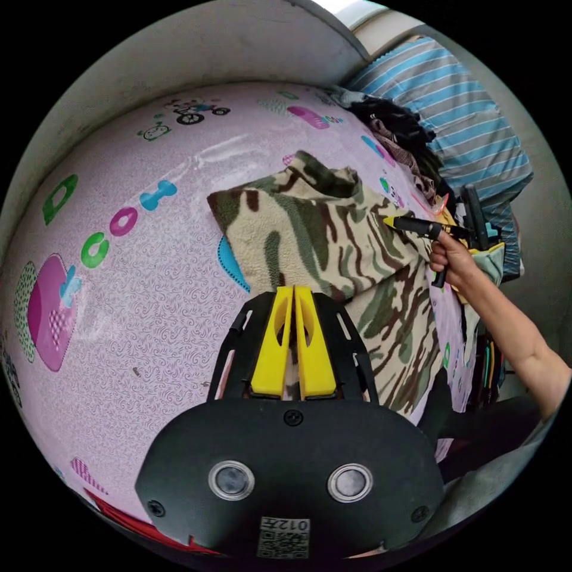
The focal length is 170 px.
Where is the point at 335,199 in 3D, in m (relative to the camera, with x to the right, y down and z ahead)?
(0.098, -0.193, 0.318)

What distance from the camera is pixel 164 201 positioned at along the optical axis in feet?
0.648

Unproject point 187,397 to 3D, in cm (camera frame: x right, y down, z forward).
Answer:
(-13.3, 13.8, 16.8)

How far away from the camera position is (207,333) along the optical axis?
199mm

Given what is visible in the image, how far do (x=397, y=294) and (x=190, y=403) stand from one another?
469 millimetres

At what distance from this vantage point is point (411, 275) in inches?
16.09

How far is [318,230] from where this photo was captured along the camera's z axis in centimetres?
27.8

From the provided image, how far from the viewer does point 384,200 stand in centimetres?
43.3

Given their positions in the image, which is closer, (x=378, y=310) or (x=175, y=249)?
(x=175, y=249)

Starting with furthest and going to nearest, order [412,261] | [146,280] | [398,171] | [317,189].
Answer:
[398,171] → [412,261] → [317,189] → [146,280]

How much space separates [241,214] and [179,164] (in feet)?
0.624

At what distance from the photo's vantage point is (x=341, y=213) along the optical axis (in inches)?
12.44

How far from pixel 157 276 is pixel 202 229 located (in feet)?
0.306

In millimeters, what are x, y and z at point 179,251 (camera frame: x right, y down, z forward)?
(-152, -56, 200)

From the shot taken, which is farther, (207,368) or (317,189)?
(317,189)

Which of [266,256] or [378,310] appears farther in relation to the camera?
[378,310]

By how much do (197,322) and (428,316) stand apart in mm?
629

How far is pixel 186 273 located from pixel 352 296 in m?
0.270

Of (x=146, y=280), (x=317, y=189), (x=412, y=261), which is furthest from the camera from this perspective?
(x=412, y=261)

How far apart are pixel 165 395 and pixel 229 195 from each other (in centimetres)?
28.1

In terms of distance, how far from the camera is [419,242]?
0.455 meters

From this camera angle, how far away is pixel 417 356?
38.8cm

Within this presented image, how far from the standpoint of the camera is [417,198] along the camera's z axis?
677 mm
